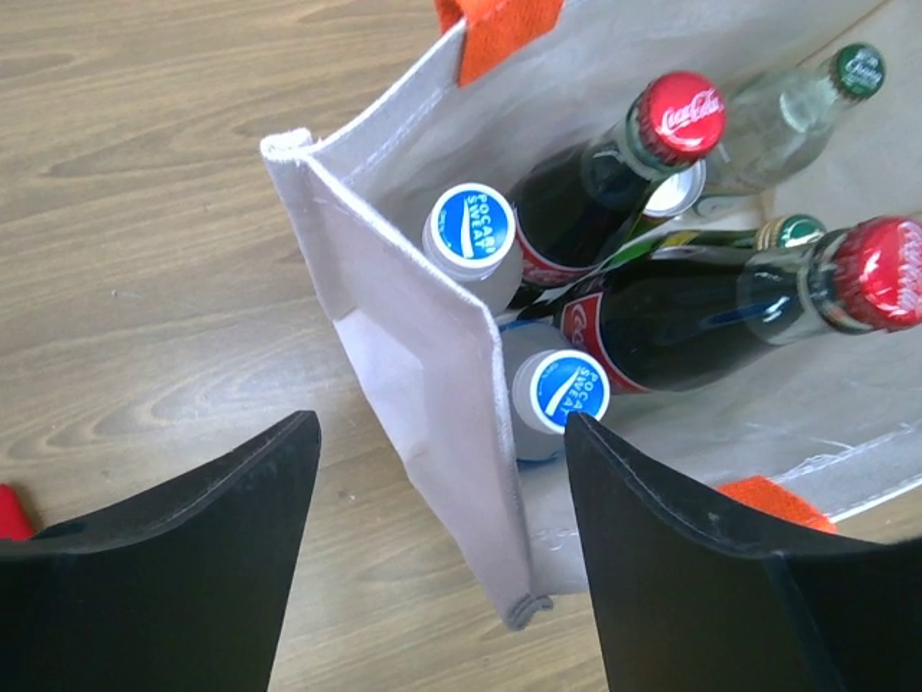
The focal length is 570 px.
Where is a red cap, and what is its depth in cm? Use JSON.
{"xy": [680, 108], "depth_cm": 16.6}
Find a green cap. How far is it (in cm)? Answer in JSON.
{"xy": [859, 71], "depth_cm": 26.9}
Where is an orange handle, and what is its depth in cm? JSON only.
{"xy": [504, 28], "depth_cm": 15.8}
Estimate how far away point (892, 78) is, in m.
0.284
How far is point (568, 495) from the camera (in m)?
0.204
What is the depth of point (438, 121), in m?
0.186
